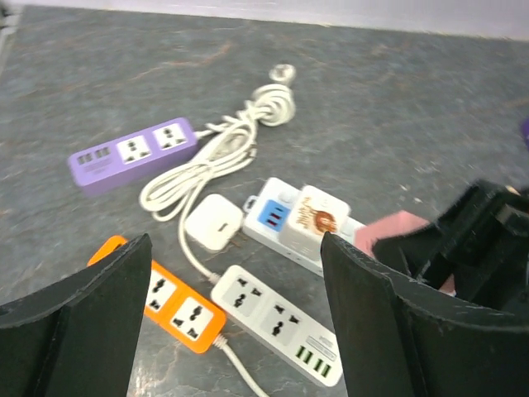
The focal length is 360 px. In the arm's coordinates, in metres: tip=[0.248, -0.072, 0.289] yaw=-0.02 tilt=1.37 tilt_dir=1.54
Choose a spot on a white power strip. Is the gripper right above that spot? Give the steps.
White power strip: at (271, 318)
Spot straight below the gripper: (217, 331)
Offset right in the image ≈ 0.058 m
Offset up in the image ≈ 0.013 m
Image right, in the arm's axes = (cos(yaw), sin(yaw)) = (cos(-0.02), sin(-0.02)) = (1.000, -0.020)
Image up, in the arm's axes = (-sin(yaw), cos(yaw)) = (0.020, 1.000)
Move = offset right × image right + offset up × image up = 0.058 × (1.000, -0.020) + 0.013 × (0.020, 1.000) = (0.058, 0.012) m
Target = tip + move = (0.248, -0.072) + (0.058, 0.012) = (0.306, -0.060) m
Distance to move = √(0.058² + 0.012²) = 0.059 m
Lined up (within 0.02 m)? 0.059 ≥ 0.02, so no
